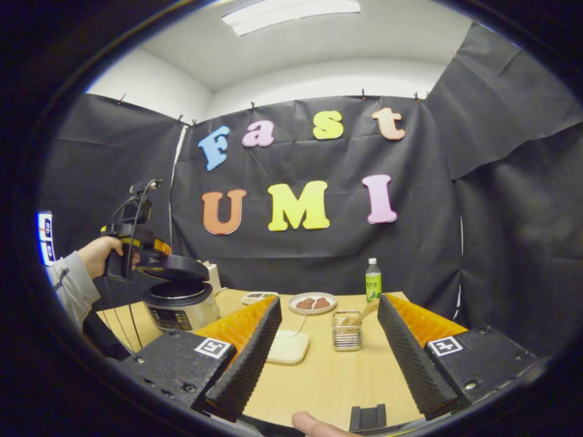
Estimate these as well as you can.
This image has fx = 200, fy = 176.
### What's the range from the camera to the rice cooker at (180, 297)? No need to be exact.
43 cm.

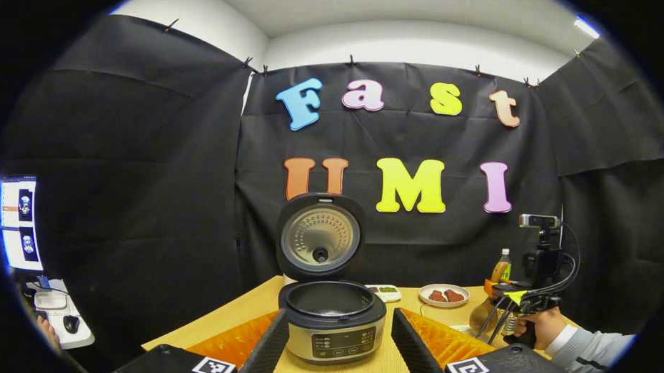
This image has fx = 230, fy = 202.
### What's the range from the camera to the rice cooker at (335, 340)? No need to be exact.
31 cm.

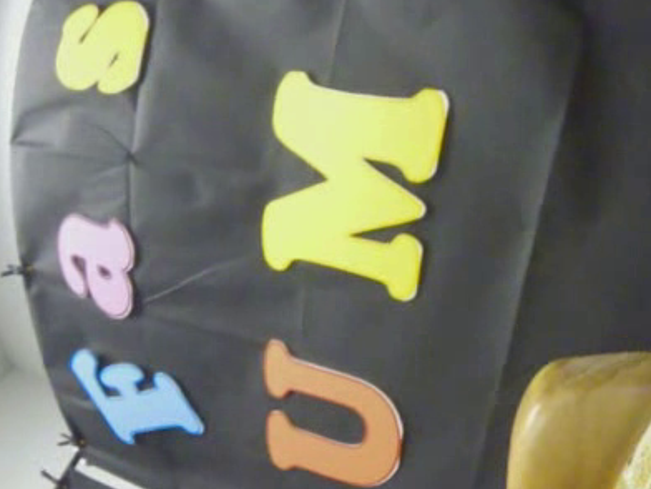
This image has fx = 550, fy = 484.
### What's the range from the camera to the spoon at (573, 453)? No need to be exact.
8 cm.

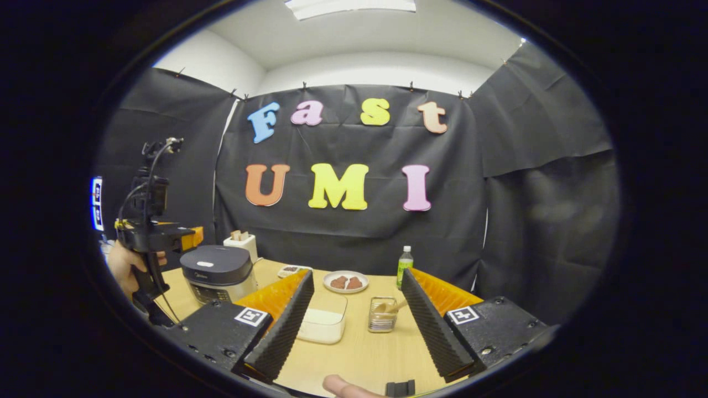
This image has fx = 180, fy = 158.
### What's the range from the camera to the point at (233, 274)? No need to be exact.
33 cm.

